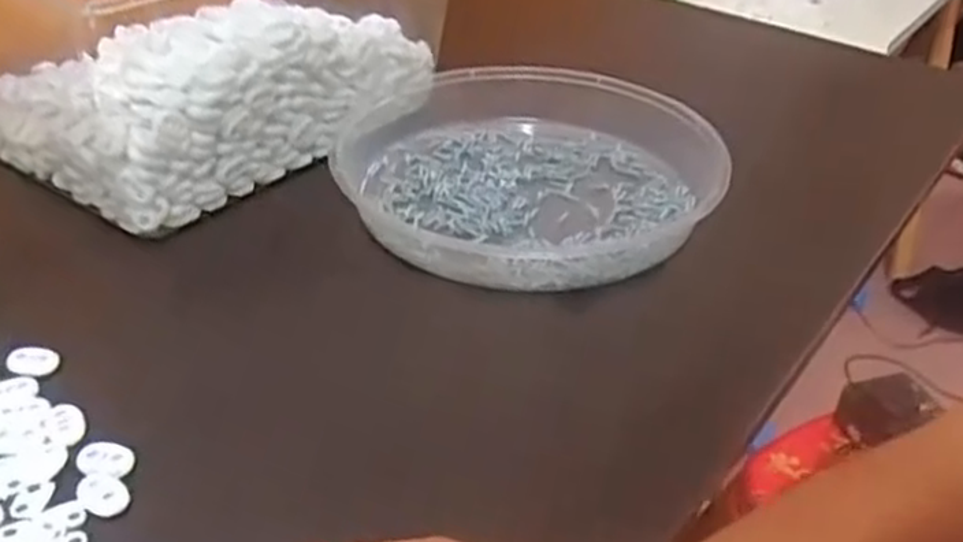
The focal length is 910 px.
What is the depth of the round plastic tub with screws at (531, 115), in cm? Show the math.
Edges: (329, 167), (731, 167)
Physical size ≈ 25.2 cm
Apparent size = 731 - 329 = 402 px
Distance from the camera = focal length × physical size / apparent size = 910 × 25.2 / 402 = 57.0 cm
